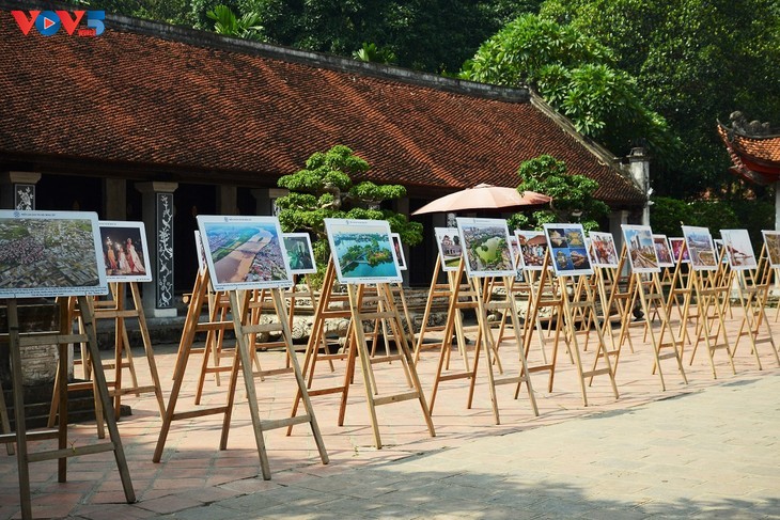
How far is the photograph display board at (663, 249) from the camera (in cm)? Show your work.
Edge pixels: (660, 234), (667, 267)
Real size: about 41.2 cm
Size in pixels = sqrt((667 - 660)^2 + (267 - 234)^2) = 34 px
Focal length: about 1010 px
Distance = focal length * real size / size in pixels = 1010 * 41.2 / 34 = 1223.9 cm
